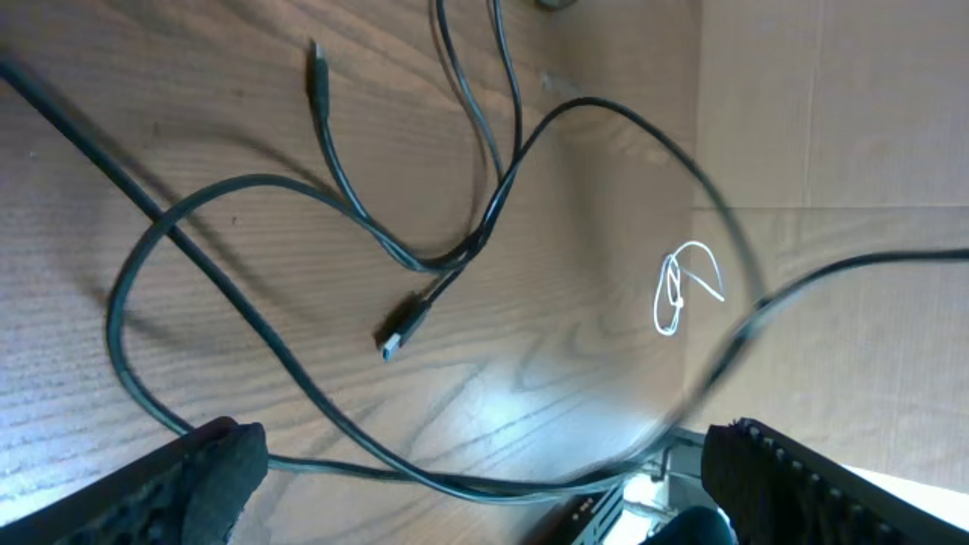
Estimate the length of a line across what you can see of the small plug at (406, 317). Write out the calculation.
Physical size ≈ 4.3 cm
Edge pixels: (380, 349), (423, 298)
Size in pixels = √((423 - 380)² + (349 - 298)²) = 67 px
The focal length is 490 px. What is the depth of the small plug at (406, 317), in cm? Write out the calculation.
Depth = focal length · physical size / size in pixels = 490 · 4.3 / 67 = 31.4 cm
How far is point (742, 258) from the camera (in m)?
0.826
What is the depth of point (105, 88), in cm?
17.3
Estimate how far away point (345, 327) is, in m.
0.268
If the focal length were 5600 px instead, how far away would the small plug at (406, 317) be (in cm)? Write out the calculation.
Depth = focal length · physical size / size in pixels = 5600 · 4.3 / 67 = 359.4 cm
